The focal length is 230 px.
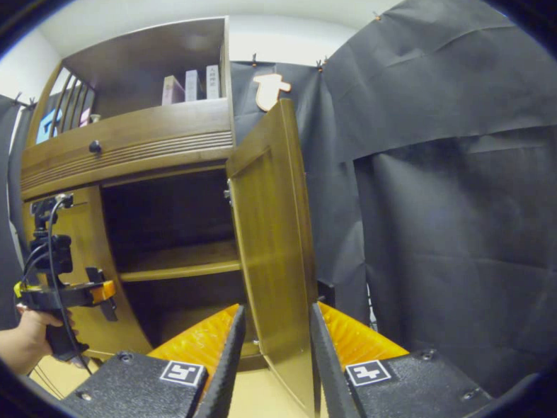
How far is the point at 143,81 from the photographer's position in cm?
68.5

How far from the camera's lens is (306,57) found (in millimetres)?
1309

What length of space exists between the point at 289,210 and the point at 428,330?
77.4 centimetres

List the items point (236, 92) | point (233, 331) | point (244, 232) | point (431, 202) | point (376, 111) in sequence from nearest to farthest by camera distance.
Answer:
point (233, 331) < point (244, 232) < point (431, 202) < point (376, 111) < point (236, 92)

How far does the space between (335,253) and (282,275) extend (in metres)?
1.026

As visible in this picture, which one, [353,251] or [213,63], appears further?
[353,251]

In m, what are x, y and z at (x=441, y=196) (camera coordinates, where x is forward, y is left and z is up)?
(0.564, -0.497, 0.048)

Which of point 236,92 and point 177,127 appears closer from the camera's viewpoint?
point 177,127

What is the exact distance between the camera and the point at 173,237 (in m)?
0.697

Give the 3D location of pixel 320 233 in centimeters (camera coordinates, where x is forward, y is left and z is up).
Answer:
(115.2, -21.6, -14.2)

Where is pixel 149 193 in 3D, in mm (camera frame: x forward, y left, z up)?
(664, 424, 61)

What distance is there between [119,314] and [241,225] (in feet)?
1.175

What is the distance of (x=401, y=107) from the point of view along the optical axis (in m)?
0.669

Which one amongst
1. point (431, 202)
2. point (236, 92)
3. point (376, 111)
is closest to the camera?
point (431, 202)

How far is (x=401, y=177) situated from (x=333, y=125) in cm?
64.1

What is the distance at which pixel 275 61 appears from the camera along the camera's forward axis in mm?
1217

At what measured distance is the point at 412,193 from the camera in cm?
66.6

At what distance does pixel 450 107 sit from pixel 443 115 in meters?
0.044

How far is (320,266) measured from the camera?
1149 mm

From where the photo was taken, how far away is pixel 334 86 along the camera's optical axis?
113.6 cm

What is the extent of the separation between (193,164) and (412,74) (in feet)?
2.732

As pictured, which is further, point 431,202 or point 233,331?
point 431,202

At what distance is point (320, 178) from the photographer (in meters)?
1.156
